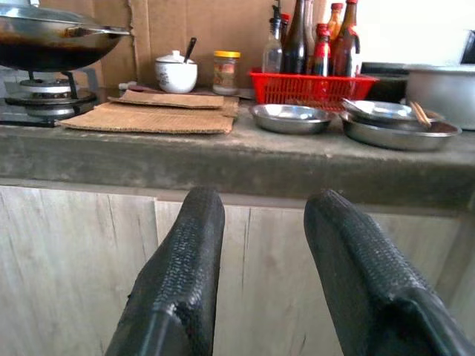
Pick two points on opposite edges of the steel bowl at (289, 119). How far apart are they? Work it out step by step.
Physical size ≈ 13.0 cm
Edges: (253, 116), (328, 123)
Size in the image = √((328 - 253)² + (123 - 116)²) = 75 px
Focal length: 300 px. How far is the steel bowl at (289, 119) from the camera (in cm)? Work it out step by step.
Depth = focal length · physical size / size in the image = 300 · 13.0 / 75 = 52.0 cm
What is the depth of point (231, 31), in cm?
87.1
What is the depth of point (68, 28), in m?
0.557
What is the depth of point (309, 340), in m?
0.571
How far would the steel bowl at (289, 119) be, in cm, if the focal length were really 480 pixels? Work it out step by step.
Depth = focal length · physical size / size in the image = 480 · 13.0 / 75 = 83.2 cm
